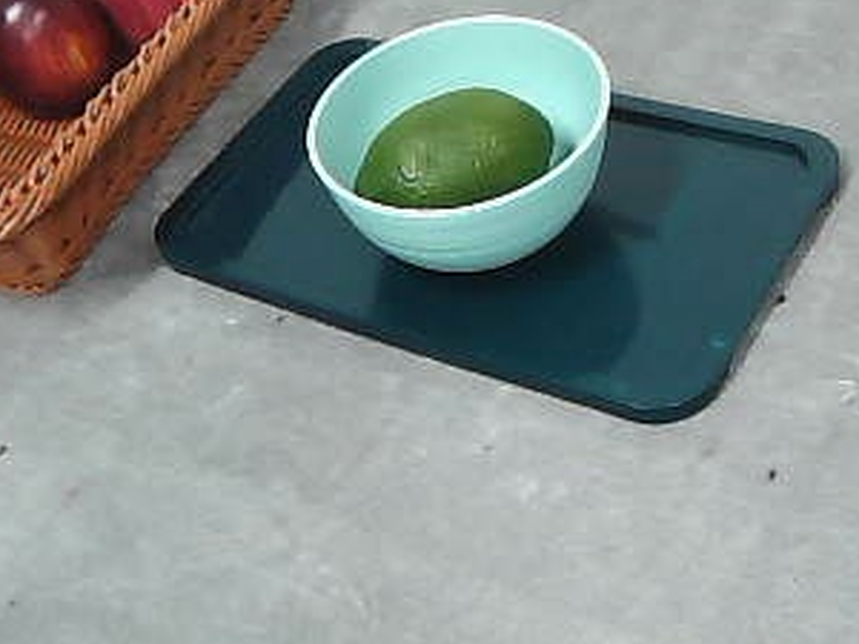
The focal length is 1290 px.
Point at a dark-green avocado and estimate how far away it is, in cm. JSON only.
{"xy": [459, 144], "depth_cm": 50.1}
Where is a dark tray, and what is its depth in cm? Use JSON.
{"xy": [702, 261], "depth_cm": 51.2}
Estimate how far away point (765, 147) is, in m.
0.545
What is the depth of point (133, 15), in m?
0.603
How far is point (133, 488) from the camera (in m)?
0.493
